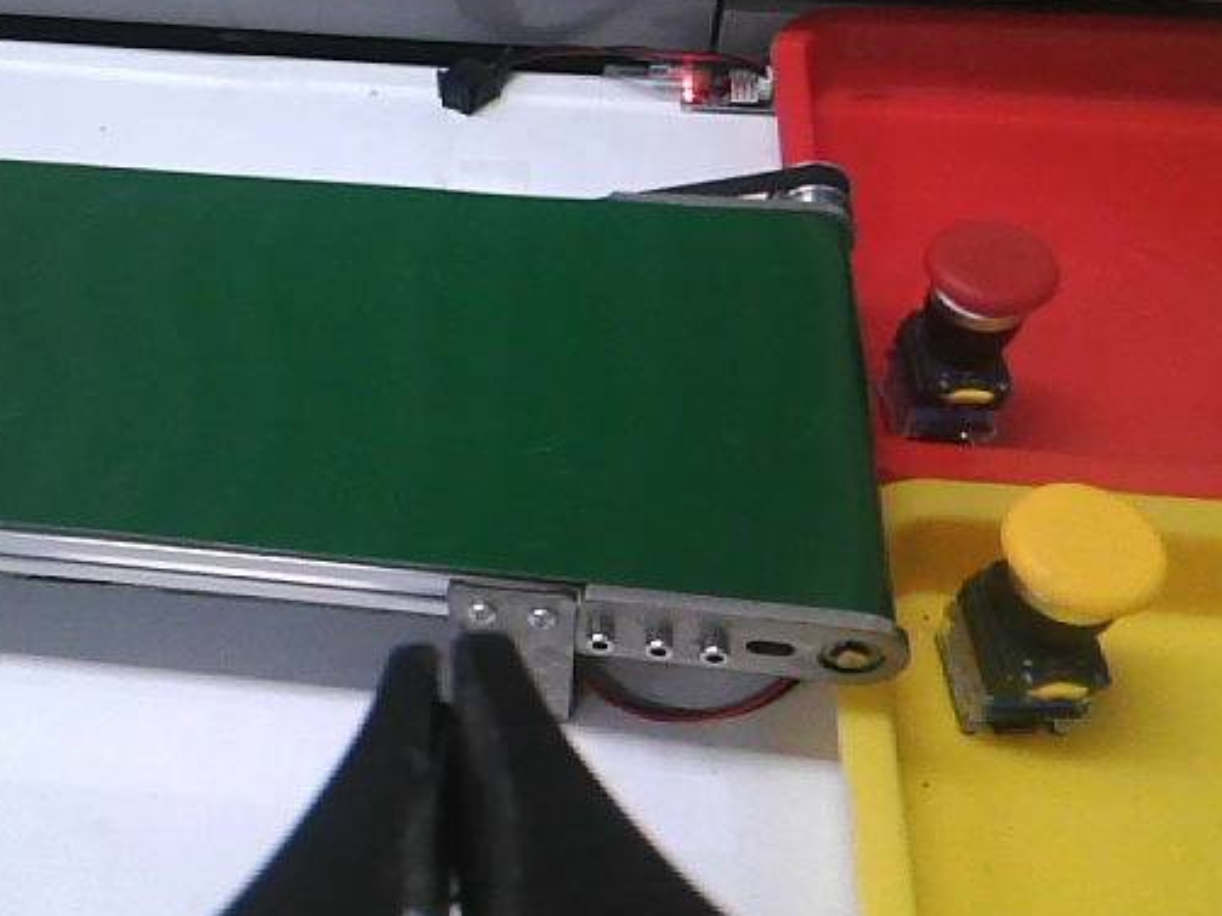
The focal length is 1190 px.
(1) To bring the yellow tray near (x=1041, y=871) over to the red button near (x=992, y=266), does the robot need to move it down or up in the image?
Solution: up
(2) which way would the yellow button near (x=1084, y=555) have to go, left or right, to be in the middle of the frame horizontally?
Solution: left
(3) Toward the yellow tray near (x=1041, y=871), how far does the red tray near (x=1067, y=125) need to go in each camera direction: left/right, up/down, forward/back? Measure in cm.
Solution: left 10.6 centimeters / down 23.9 centimeters / back 19.4 centimeters
